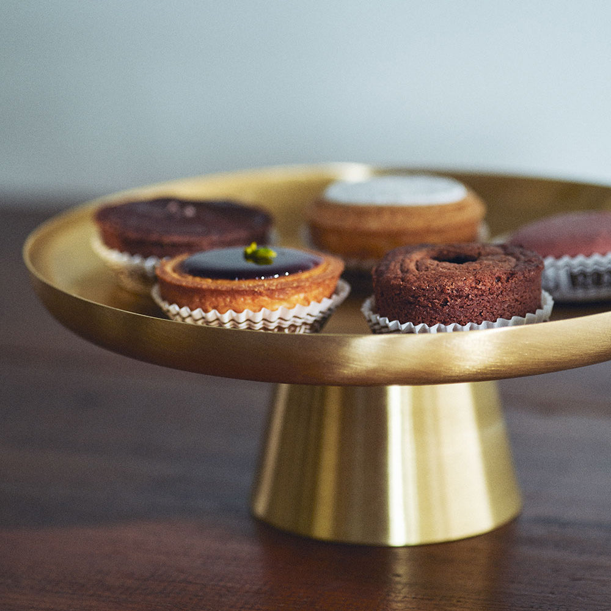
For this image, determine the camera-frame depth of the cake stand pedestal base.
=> Approximately 18.5 inches.
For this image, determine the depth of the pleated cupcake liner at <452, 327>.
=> Approximately 17.1 inches.
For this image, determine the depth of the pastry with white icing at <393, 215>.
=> Approximately 21.2 inches.
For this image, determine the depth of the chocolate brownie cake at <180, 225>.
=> Approximately 20.7 inches.
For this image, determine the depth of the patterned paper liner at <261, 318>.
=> Approximately 17.6 inches.
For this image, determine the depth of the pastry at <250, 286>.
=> Approximately 17.5 inches.
